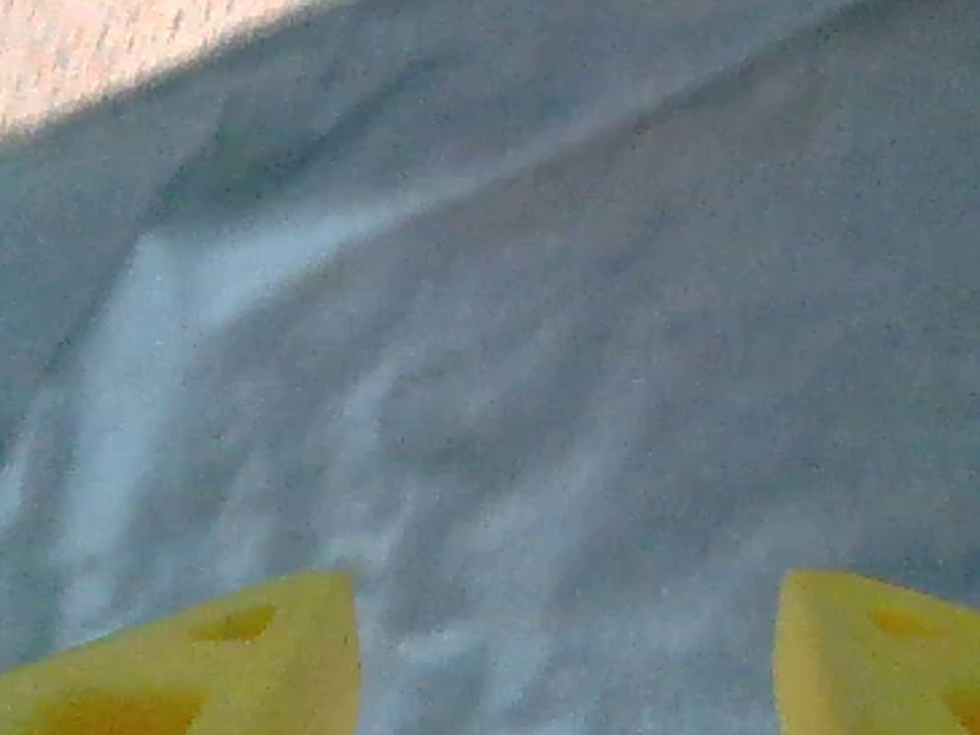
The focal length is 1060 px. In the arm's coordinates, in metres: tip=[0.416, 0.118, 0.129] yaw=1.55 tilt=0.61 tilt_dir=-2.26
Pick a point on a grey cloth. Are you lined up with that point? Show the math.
Grey cloth: at (841, 219)
Spot straight below the gripper: (864, 362)
Gap right in the picture ≈ -0.004 m
Gap up in the picture ≈ 0.027 m
Picture right, in the arm's axes = (cos(yaw), sin(yaw)) = (cos(1.55), sin(1.55)) = (0.021, 1.000)
Picture up, in the arm's axes = (-sin(yaw), cos(yaw)) = (-1.000, 0.021)
Move = gap right * picture right + gap up * picture up = -0.004 * (0.021, 1.000) + 0.027 * (-1.000, 0.021) = (-0.027, -0.003) m
New position = tip + move = (0.416, 0.118) + (-0.027, -0.003) = (0.389, 0.115) m
Length of the move = sqrt((-0.027)^2 + (-0.003)^2) = 0.027 m
Lined up (within 0.02 m)? 0.027 >= 0.02, so no
